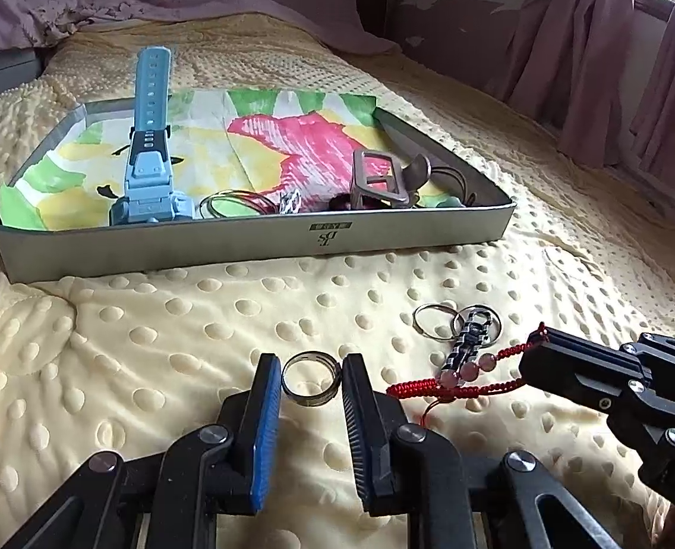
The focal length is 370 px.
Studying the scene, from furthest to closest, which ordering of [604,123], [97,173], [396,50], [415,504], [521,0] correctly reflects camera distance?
[396,50]
[521,0]
[604,123]
[97,173]
[415,504]

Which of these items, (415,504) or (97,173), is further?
(97,173)

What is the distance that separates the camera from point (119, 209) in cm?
14.2

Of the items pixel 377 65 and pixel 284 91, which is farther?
pixel 377 65

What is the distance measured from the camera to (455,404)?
0.145 metres

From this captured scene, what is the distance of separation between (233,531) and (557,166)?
890mm

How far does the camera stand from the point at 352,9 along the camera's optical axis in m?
1.334

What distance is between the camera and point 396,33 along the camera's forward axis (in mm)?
1472

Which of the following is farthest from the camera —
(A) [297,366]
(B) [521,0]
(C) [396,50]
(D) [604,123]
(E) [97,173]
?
(C) [396,50]

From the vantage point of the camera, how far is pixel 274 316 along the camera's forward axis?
16.0 cm

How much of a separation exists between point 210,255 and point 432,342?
0.394 feet

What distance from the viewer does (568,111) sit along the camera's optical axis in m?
0.729

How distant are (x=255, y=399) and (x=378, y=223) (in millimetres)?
134

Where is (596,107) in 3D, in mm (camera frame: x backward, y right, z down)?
(-693, 675, -421)

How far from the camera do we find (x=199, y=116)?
0.332 m

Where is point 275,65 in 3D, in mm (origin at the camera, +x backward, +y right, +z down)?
(-649, -119, -425)

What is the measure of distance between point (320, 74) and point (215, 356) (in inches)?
25.20

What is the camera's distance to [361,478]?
7.4 cm

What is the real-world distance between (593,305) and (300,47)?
0.905 metres

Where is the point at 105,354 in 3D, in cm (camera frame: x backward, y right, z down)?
(-11.8, -8.9, 3.1)

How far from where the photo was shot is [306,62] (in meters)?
0.721

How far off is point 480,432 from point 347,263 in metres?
0.118

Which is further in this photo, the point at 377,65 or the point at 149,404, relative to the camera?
the point at 377,65
